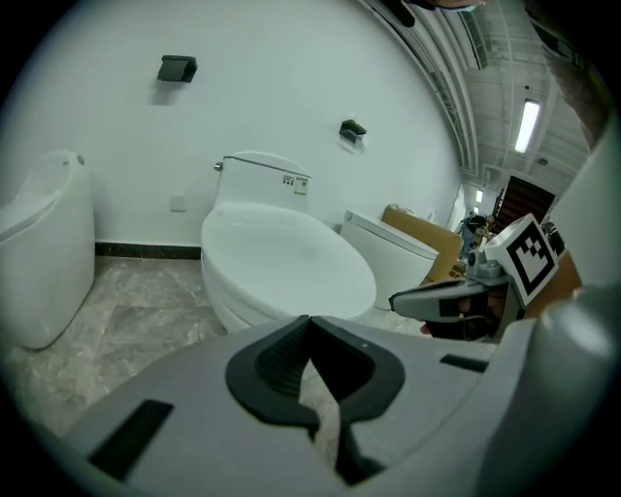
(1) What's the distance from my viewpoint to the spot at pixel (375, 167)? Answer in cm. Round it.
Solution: 118 cm
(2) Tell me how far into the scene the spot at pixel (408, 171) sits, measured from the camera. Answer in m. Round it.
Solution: 1.46 m
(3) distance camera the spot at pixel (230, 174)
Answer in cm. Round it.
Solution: 46 cm
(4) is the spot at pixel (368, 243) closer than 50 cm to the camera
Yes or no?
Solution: No
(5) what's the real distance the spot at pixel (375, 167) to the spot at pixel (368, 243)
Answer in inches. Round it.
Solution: 31 in
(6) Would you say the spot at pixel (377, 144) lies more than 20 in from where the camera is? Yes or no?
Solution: Yes
